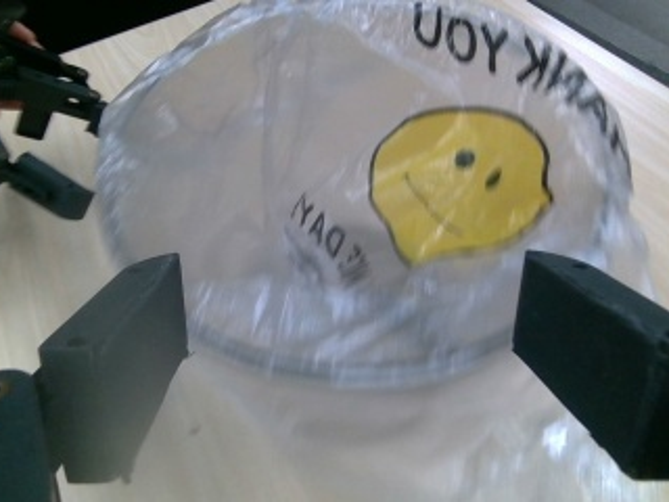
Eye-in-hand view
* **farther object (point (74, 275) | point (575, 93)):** point (74, 275)
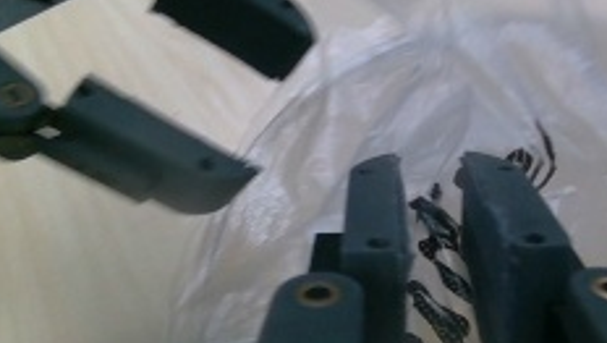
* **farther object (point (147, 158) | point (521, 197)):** point (147, 158)
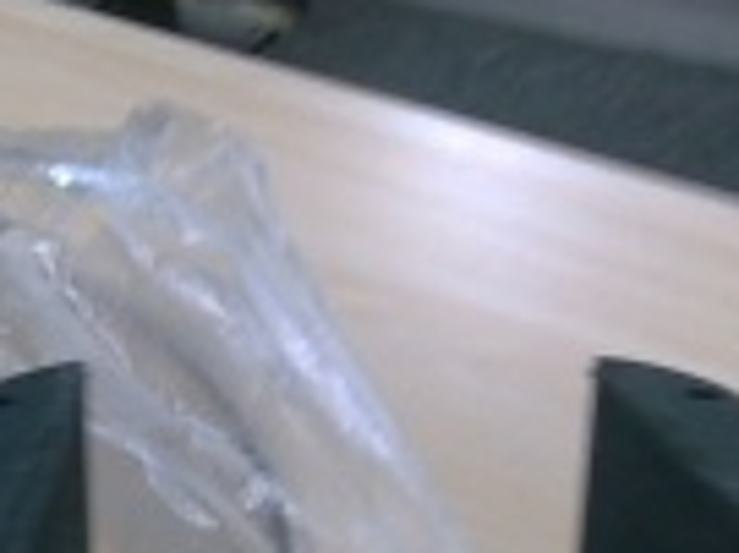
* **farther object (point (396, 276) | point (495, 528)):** point (396, 276)
